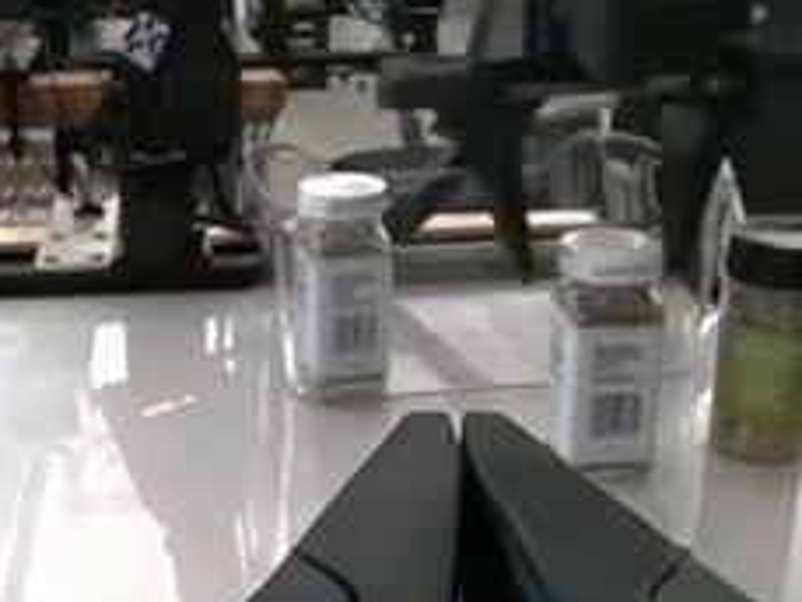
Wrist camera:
Scanning the photo from its left edge to its right, does the centre come after or before the spice jar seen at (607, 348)?
Answer:
before
If the white lid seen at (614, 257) were pushed a little toward the left edge of the frame, would it get farther from the centre?
Answer:
no
To push the spice jar off the nearer of the photo's left and right edges, which side of it do I poke, left or right?
Answer:
left
